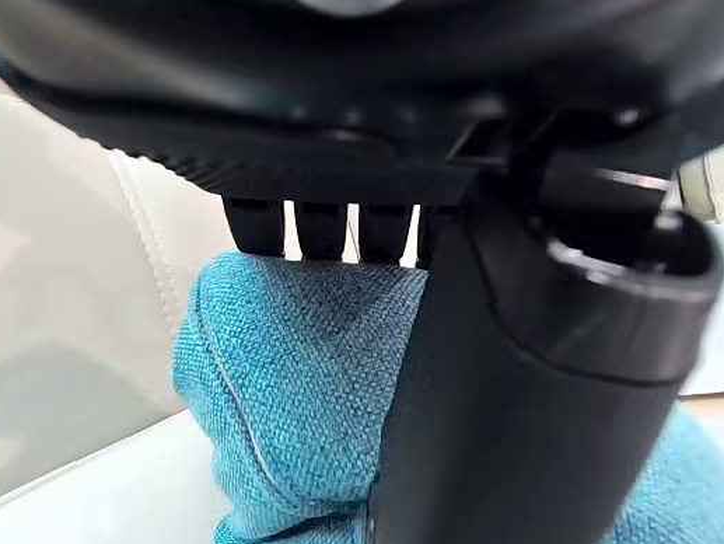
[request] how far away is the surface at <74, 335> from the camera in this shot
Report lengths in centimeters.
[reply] Looks like 19.0 cm.
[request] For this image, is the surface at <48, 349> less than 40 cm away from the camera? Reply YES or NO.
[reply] YES
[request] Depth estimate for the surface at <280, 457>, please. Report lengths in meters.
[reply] I'd estimate 0.078 m.
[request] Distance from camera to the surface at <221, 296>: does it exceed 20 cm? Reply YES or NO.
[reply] NO
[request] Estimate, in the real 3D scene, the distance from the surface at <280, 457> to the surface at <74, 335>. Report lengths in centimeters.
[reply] Straight line: 16.2 cm.
